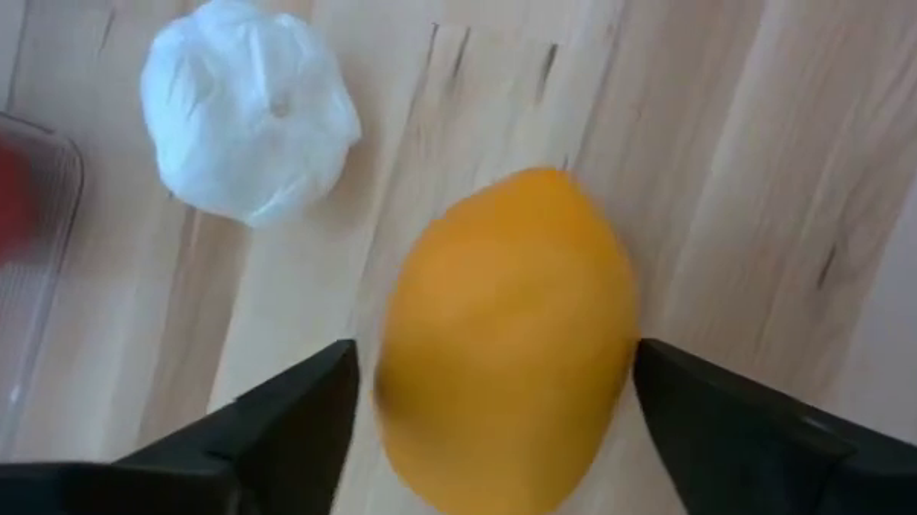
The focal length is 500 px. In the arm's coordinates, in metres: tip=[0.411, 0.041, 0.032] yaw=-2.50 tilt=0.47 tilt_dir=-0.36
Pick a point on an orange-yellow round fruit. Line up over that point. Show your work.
Orange-yellow round fruit: pixel (509, 351)
Where the gripper would land: (496, 365)
Offset right in the image ≈ 0.006 m
Offset up in the image ≈ 0.004 m
Image right, in the arm's axes = (cos(yaw), sin(yaw)) = (cos(-2.50), sin(-2.50)) = (-0.801, -0.598)
Image up, in the arm's axes = (-sin(yaw), cos(yaw)) = (0.598, -0.801)
Move = offset right * image right + offset up * image up = 0.006 * (-0.801, -0.598) + 0.004 * (0.598, -0.801) = (-0.002, -0.007) m
New position = tip + move = (0.411, 0.041) + (-0.002, -0.007) = (0.409, 0.034) m
Distance to move = sqrt((-0.002)^2 + (-0.007)^2) = 0.007 m
Lined up to begin with (within 0.02 m)? 0.007 < 0.02, so yes
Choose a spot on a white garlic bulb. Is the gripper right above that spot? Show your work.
White garlic bulb: pixel (249, 105)
Where the gripper would land: (496, 365)
Offset right in the image ≈ -0.058 m
Offset up in the image ≈ 0.062 m
Image right, in the arm's axes = (cos(yaw), sin(yaw)) = (cos(-2.50), sin(-2.50)) = (-0.801, -0.598)
Image up, in the arm's axes = (-sin(yaw), cos(yaw)) = (0.598, -0.801)
Move = offset right * image right + offset up * image up = -0.058 * (-0.801, -0.598) + 0.062 * (0.598, -0.801) = (0.084, -0.015) m
New position = tip + move = (0.411, 0.041) + (0.084, -0.015) = (0.495, 0.026) m
Distance to move = sqrt(0.084^2 + (-0.015)^2) = 0.085 m
Lined up (within 0.02 m)? 0.085 >= 0.02, so no
